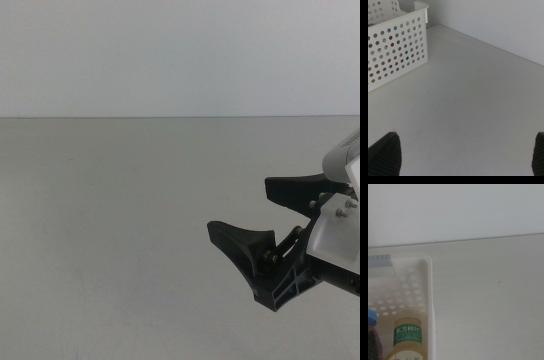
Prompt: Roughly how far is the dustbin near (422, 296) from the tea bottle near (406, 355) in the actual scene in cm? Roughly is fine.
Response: 9

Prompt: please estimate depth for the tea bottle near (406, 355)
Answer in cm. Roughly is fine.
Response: 36

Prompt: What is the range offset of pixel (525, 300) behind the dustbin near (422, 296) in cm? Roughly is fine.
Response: 6

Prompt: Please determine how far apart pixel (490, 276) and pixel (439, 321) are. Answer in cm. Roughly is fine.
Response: 13

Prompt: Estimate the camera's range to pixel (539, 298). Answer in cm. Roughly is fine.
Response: 48

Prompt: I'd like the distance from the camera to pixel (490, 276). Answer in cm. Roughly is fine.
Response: 52

